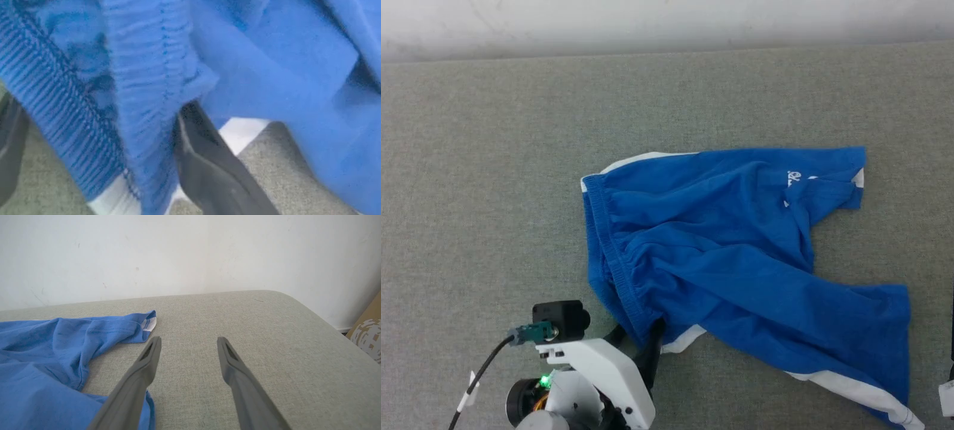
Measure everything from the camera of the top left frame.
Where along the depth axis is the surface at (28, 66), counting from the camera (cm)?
Depth: 7.9 centimetres.
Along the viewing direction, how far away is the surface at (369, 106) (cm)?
Roughly 15.8 centimetres from the viewpoint.
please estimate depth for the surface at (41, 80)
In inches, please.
The surface at (41, 80) sits about 3.2 inches away.
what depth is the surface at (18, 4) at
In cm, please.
It's about 7.6 centimetres away.
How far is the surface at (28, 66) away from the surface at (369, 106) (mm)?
roughly 134 millimetres
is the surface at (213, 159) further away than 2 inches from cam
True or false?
True.
